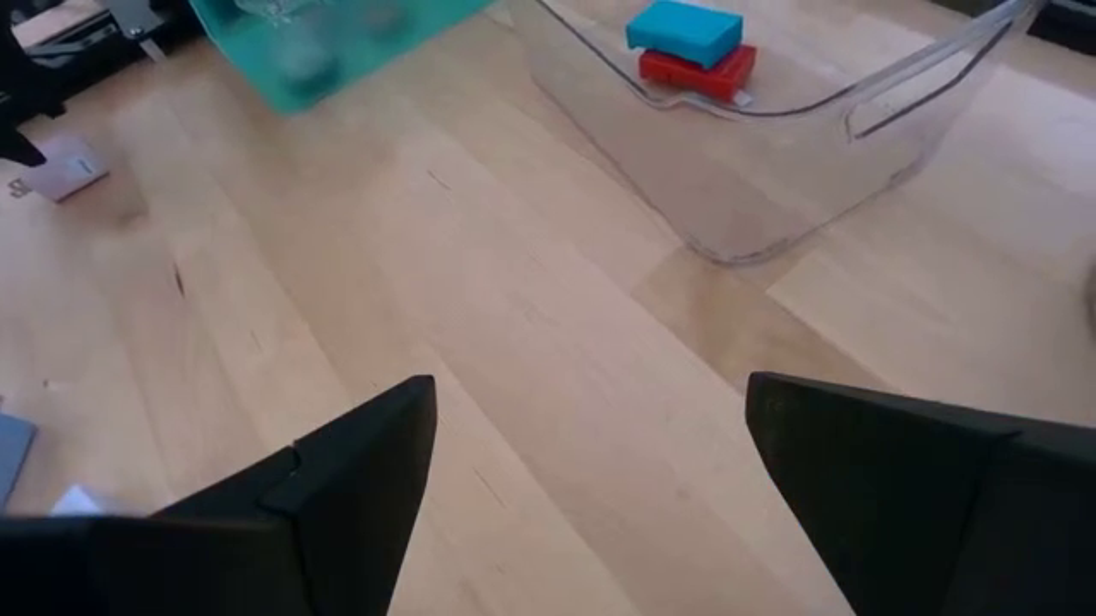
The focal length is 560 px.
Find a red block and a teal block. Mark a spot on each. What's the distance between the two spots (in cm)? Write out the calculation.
Red block: pixel (697, 72), depth ≈ 32.9 cm
Teal block: pixel (687, 28), depth ≈ 32.6 cm
Difference across the image ≈ 2.6 cm
Depth difference = 32.9 - 32.6 = 0.3 cm
Straight-line distance = √(difference across the image² + depth difference²) = √(2.6² + 0.3²) = 2.6 cm
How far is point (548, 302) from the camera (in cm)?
29.0
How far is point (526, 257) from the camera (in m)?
0.307
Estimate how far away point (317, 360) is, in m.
0.297
